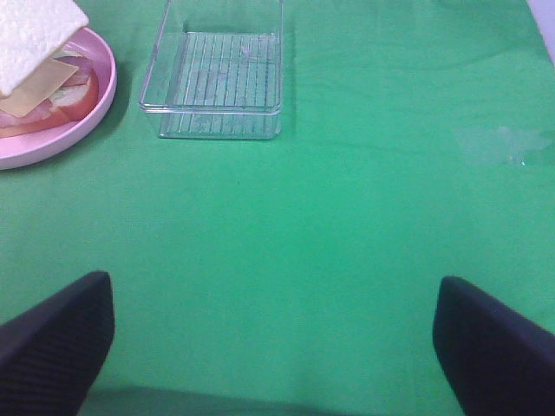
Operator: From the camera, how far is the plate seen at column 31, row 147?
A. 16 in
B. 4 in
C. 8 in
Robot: A. 16 in
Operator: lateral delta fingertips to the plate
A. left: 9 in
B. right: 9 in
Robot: A. left: 9 in
